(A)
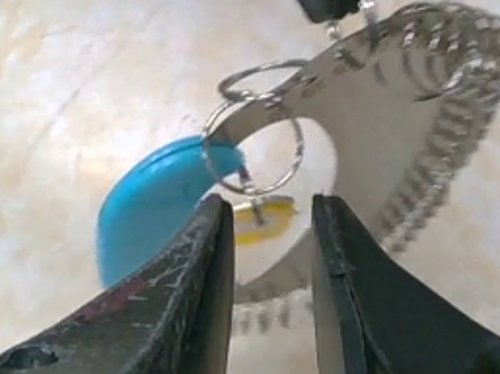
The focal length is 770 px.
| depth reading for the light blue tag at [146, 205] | 0.185 meters |
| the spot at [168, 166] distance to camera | 0.178 meters |
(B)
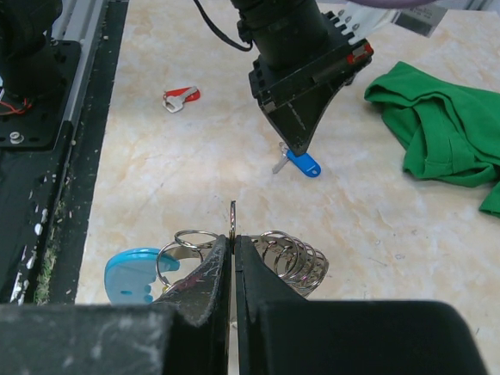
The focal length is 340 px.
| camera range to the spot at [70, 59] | 0.455 meters |
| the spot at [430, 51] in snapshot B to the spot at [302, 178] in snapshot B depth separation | 0.185 meters |
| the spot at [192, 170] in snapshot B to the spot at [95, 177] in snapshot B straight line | 0.109 meters |
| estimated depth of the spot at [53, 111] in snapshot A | 0.390 meters |
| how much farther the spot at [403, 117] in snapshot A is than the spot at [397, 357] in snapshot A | 0.104 meters |
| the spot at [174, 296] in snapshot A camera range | 0.096 meters |
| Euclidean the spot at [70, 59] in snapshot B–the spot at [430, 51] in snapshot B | 0.563 meters |
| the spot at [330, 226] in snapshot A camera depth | 0.125 meters |
